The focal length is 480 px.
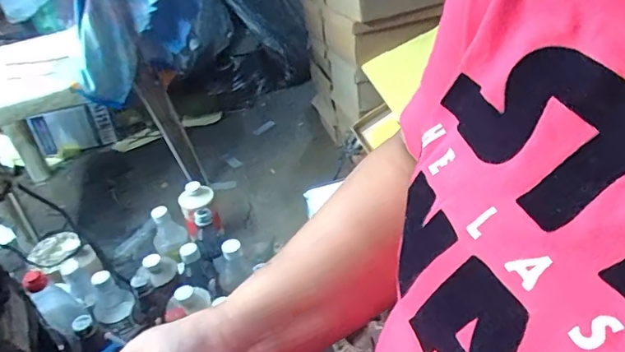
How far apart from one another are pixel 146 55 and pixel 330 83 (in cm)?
47.5

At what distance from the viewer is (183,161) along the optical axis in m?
1.27

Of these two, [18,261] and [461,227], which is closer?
[461,227]

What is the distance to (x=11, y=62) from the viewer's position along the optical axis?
1080mm

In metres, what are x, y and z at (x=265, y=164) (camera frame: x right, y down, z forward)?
(-0.128, -0.030, 1.296)

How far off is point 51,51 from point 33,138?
0.966 ft

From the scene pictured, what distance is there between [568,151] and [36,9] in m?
1.75

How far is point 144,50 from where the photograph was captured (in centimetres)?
100.3

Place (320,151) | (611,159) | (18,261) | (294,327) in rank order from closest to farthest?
(611,159) → (294,327) → (18,261) → (320,151)

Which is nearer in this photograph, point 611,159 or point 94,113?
point 611,159

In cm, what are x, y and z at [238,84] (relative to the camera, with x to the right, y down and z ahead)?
(-24.2, -30.1, 157.4)

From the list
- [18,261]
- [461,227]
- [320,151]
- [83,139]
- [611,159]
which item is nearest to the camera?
[611,159]

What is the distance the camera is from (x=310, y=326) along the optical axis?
1.009ft

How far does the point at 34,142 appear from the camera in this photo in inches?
51.59

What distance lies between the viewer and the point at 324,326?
31.1cm

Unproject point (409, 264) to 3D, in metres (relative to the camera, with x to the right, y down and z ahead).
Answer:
(0.043, 0.039, 0.211)

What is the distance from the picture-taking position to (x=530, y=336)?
145mm

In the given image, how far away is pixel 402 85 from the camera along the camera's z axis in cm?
105.8

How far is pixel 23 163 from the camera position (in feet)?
4.47

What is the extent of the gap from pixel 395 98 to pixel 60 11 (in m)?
1.20

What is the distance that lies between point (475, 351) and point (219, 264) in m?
0.79

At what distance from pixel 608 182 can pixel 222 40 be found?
4.789 ft

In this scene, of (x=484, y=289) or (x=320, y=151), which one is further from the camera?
(x=320, y=151)
